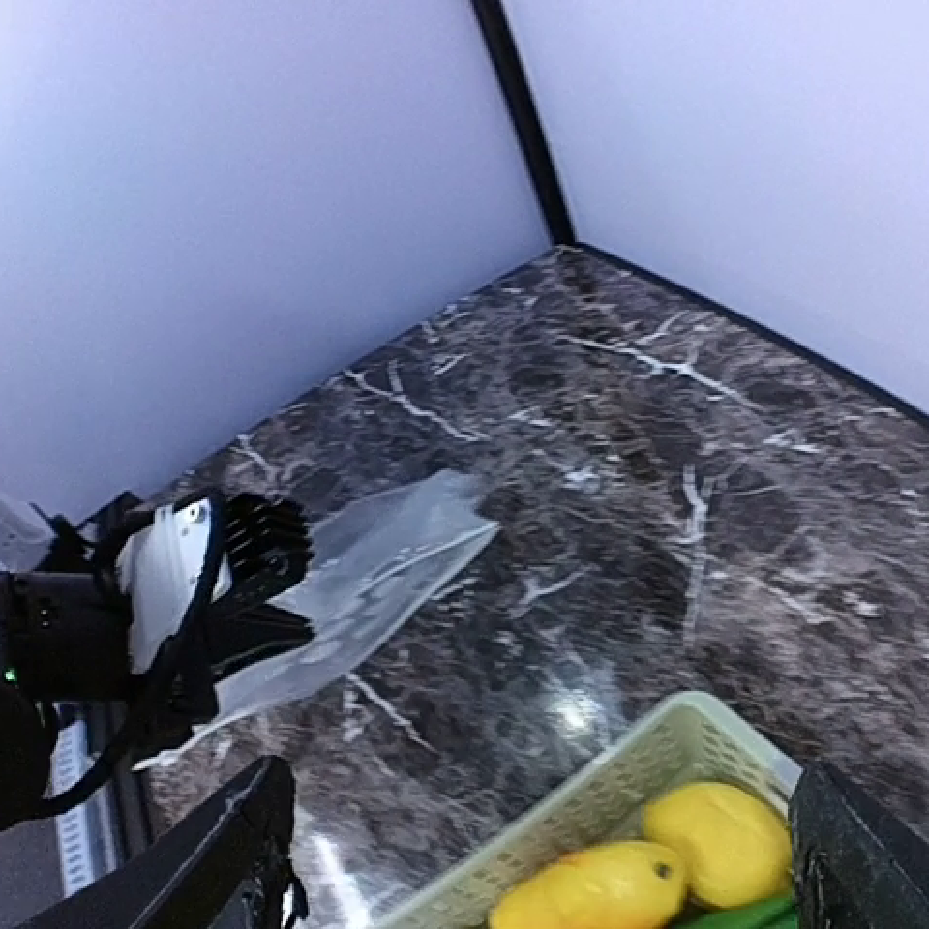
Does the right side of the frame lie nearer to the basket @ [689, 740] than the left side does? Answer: yes
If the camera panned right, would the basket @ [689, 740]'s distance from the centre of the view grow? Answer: no
